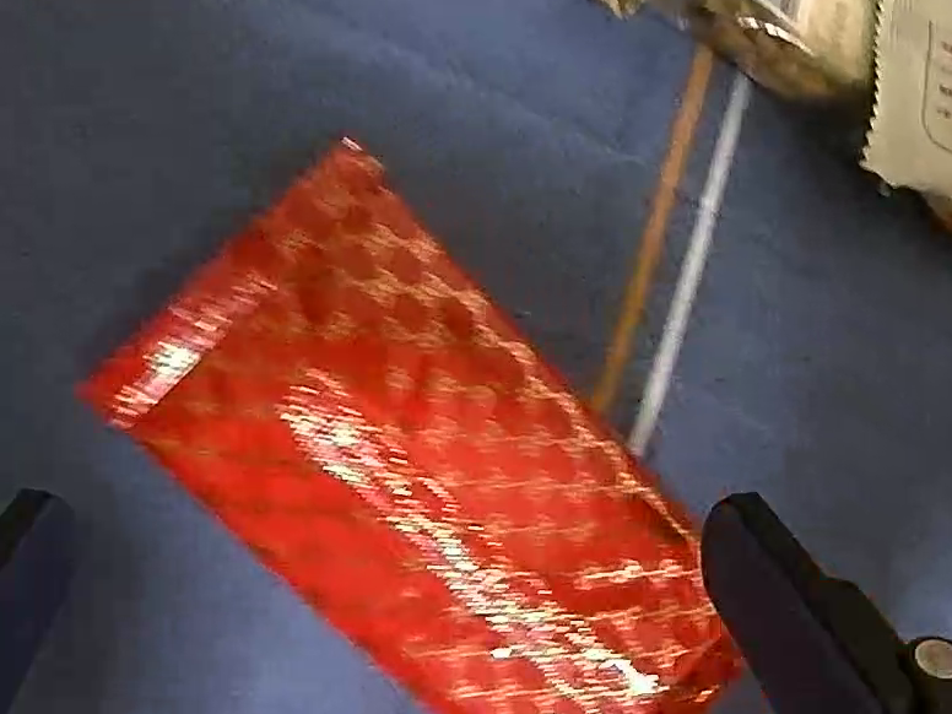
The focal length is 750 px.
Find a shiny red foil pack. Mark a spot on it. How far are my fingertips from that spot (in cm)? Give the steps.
Where the fingertips would meet: pixel (383, 479), depth ≈ 13.1 cm
Shiny red foil pack: pixel (406, 471), depth ≈ 11.9 cm
Ahead = object depth - fingertip depth = 11.9 - 13.1 = -1.2 cm
Right of the fingertips ≈ 0.4 cm
Down from the fingertips ≈ -0.4 cm
Straight-line distance = sqrt(ahead^2 + right^2 + down^2) = sqrt((-1.2)^2 + 0.4^2 + (-0.4)^2) = 1.3 cm
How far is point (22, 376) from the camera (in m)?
0.117
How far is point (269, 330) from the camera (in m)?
0.118
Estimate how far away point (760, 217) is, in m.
0.136
